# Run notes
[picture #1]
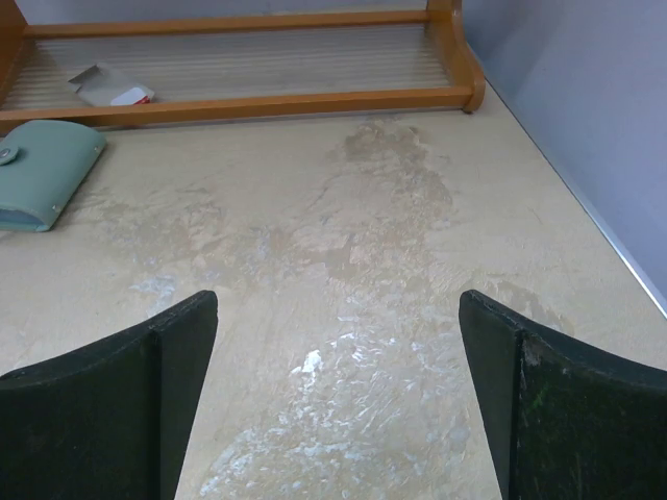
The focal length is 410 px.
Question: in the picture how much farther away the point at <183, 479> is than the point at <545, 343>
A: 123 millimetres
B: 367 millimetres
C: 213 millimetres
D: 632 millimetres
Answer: A

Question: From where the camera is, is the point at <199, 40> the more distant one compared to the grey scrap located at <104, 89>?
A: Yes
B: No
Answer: A

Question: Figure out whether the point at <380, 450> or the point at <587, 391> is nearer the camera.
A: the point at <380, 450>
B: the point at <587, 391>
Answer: B

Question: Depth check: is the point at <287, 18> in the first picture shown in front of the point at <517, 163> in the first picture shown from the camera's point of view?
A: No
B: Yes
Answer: A

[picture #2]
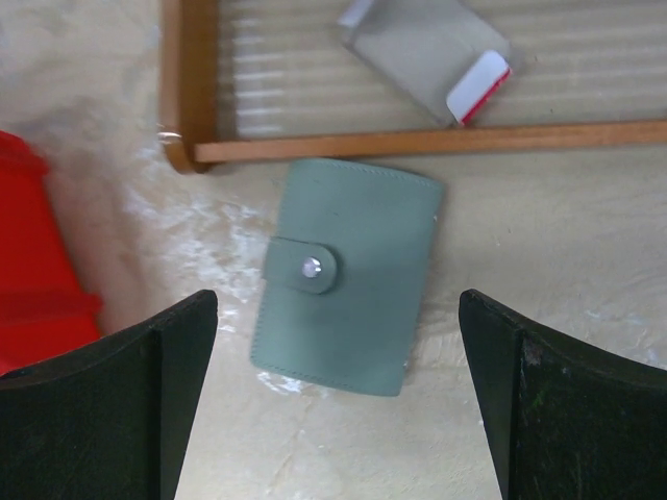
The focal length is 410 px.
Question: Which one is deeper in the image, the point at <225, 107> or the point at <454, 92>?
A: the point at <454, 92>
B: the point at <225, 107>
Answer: B

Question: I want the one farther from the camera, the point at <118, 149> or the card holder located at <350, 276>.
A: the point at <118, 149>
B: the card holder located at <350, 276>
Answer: A

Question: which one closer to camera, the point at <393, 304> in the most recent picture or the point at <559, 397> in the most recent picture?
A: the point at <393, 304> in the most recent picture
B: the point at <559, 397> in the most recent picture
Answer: B

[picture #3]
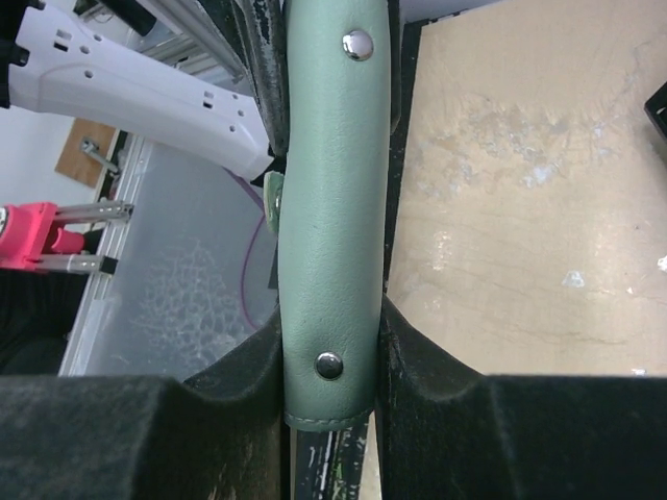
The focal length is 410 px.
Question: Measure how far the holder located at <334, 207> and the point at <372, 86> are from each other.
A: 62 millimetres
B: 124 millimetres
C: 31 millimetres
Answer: C

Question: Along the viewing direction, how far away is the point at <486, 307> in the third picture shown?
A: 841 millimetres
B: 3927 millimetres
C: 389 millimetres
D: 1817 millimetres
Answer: C

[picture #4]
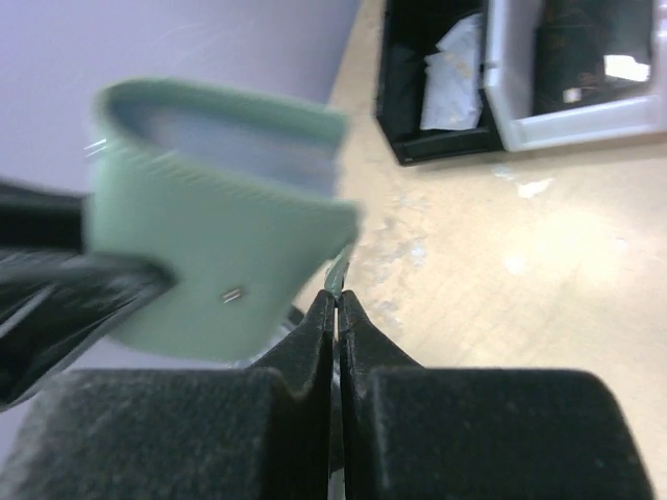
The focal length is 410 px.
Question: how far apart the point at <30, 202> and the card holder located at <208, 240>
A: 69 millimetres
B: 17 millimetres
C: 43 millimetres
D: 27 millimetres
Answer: A

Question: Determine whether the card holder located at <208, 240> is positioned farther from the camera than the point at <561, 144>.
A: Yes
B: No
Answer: B

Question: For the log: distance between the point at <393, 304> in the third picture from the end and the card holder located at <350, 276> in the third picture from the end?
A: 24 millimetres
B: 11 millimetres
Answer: A

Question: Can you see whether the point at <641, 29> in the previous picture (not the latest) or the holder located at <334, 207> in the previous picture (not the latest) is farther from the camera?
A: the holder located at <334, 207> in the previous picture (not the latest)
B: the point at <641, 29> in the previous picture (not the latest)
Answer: B

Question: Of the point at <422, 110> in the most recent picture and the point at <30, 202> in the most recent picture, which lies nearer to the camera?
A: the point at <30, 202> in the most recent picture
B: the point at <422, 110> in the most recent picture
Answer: A

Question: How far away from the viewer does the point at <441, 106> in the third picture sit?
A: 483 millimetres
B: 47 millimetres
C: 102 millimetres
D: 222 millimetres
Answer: A

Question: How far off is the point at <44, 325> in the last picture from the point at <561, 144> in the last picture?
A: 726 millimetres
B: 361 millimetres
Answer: B

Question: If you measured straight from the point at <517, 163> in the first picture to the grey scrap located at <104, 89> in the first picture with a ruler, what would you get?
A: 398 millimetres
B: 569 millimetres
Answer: A

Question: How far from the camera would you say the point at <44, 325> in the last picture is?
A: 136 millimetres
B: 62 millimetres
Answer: A

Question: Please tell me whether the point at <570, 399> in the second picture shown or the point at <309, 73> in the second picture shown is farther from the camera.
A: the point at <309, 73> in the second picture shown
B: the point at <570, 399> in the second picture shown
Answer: A

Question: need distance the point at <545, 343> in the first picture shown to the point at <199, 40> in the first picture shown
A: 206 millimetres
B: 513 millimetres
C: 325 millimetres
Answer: B

